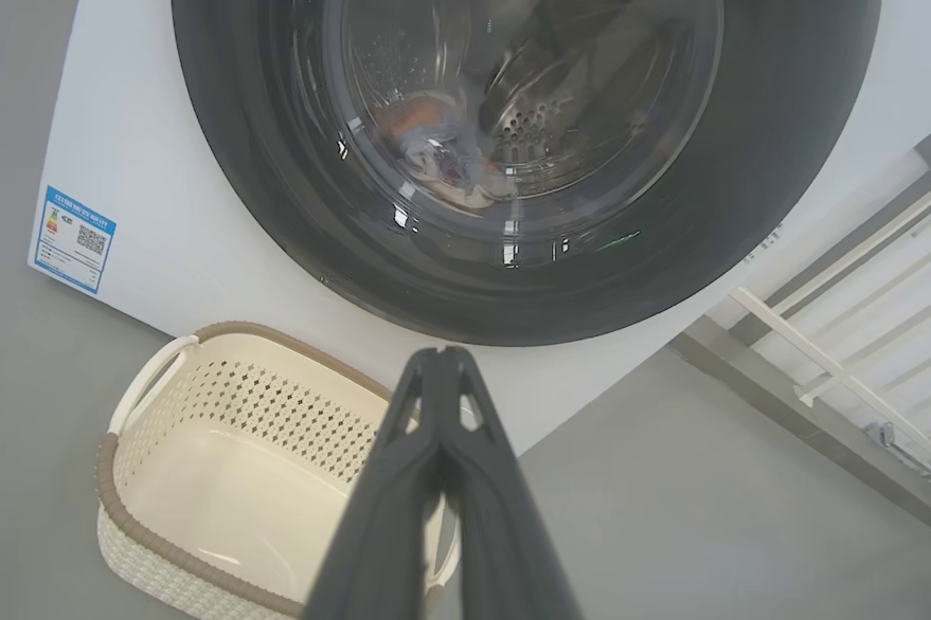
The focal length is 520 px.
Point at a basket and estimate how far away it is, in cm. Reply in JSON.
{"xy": [246, 419], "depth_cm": 55.1}
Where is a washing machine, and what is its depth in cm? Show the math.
Position in the image: (514, 86)
Edges: (42, 174), (875, 174)
Size in the image = 875 − 42 = 833 px
Actual size ≈ 70.4 cm
Distance = focal length × actual size / size in the image = 520 × 70.4 / 833 = 43.9 cm
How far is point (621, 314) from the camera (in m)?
0.462
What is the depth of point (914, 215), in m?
1.291
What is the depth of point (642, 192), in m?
0.428
